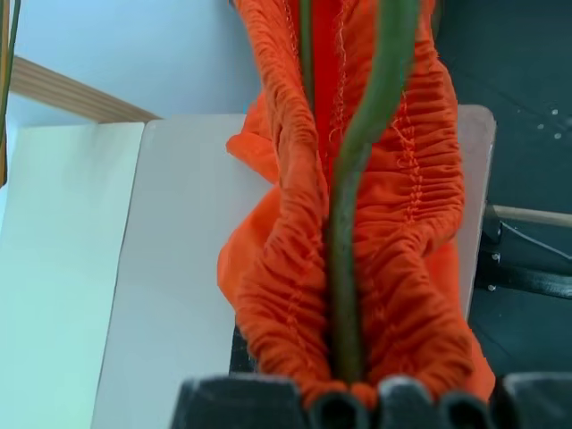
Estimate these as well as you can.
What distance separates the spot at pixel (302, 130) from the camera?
about 12.5 centimeters

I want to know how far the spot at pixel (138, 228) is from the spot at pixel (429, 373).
about 46.3 centimeters

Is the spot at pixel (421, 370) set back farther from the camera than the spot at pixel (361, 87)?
no

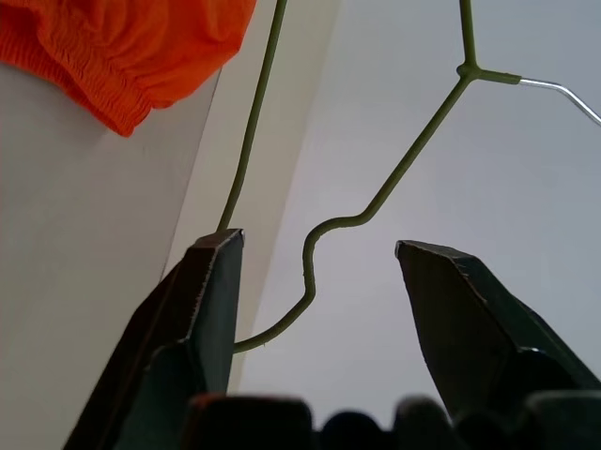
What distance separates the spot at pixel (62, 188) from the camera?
about 21.9 centimeters

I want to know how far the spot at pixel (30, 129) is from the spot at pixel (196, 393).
about 19.4 centimeters

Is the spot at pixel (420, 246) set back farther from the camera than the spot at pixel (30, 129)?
no

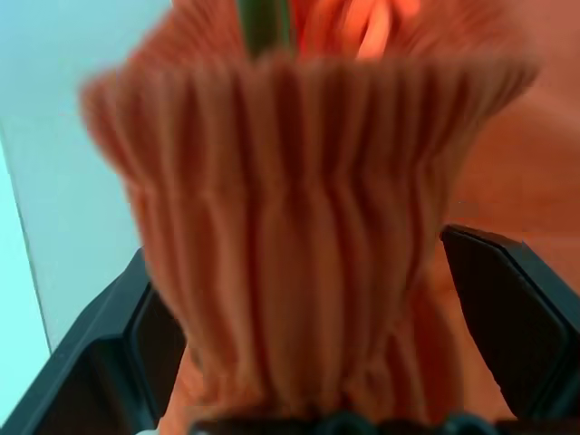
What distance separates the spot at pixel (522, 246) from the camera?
about 7.7 centimeters

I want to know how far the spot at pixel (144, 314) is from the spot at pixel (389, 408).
about 4.9 centimeters

